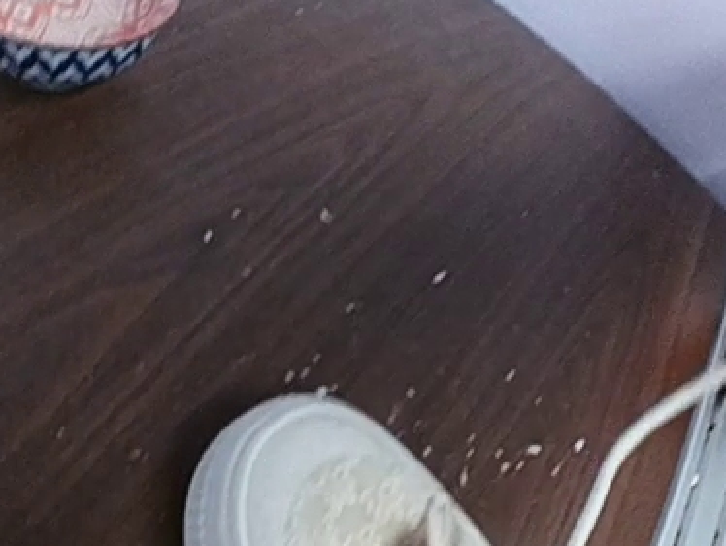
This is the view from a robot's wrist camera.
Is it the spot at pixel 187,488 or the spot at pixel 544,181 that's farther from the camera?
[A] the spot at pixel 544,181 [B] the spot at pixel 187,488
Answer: [A] the spot at pixel 544,181
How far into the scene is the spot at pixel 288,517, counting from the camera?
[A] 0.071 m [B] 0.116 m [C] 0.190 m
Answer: [C] 0.190 m
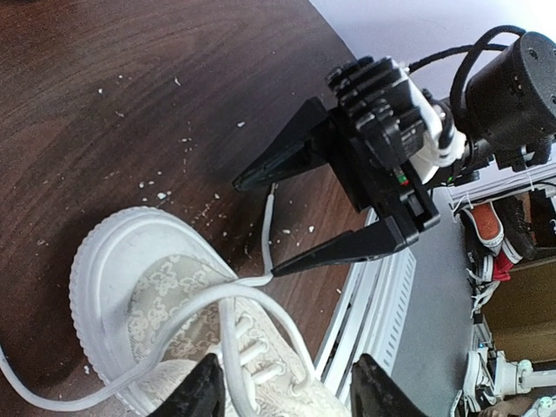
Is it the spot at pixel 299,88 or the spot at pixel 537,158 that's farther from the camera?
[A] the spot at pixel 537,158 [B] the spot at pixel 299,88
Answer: [B] the spot at pixel 299,88
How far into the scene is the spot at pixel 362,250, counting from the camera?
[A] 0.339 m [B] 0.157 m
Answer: [B] 0.157 m
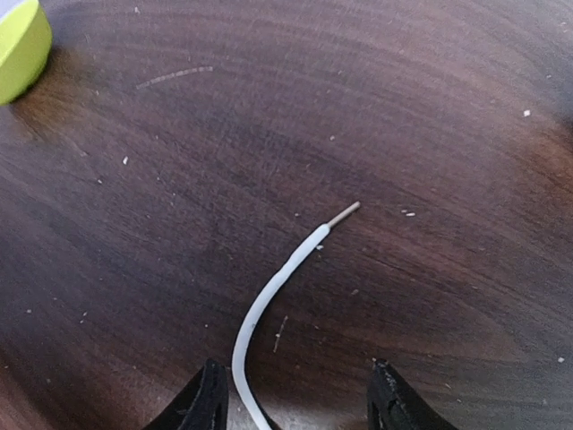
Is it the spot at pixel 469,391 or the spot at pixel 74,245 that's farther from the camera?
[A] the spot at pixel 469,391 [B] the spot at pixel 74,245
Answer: [B] the spot at pixel 74,245
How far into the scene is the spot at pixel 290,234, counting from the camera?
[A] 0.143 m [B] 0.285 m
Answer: [A] 0.143 m
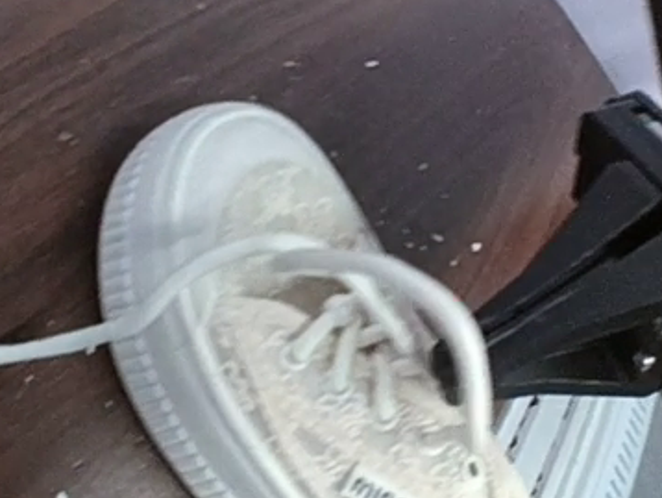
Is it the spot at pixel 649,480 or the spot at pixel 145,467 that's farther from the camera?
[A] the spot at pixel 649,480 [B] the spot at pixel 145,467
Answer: [A] the spot at pixel 649,480
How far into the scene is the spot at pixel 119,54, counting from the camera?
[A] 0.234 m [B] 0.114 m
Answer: [A] 0.234 m
